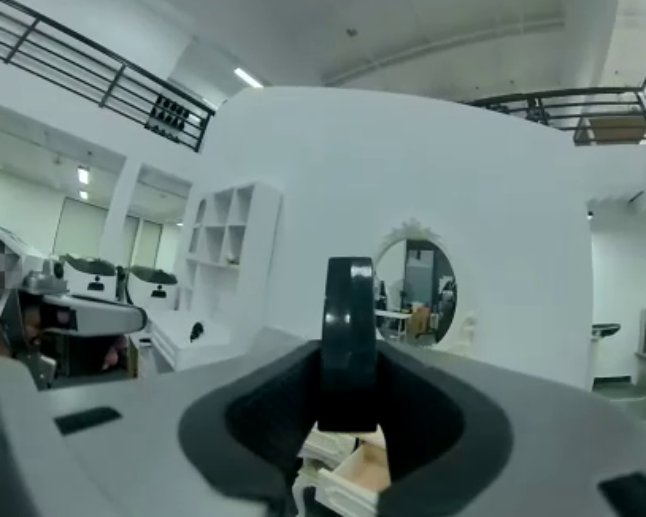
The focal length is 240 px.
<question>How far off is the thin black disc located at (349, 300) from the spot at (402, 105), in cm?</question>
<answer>approximately 162.2 centimetres</answer>
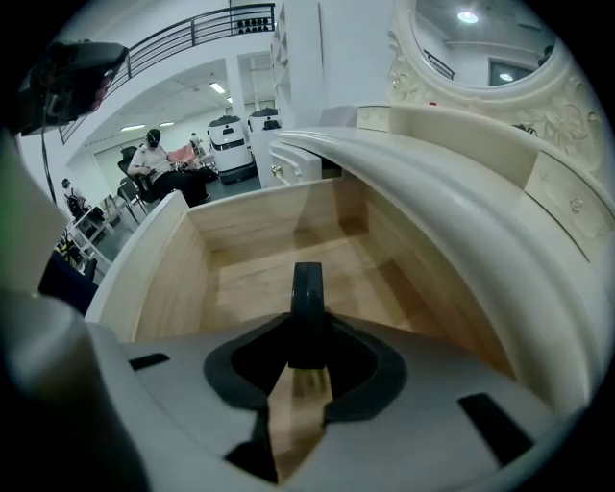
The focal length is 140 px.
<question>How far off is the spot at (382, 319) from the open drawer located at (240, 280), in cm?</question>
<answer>approximately 17.4 centimetres</answer>
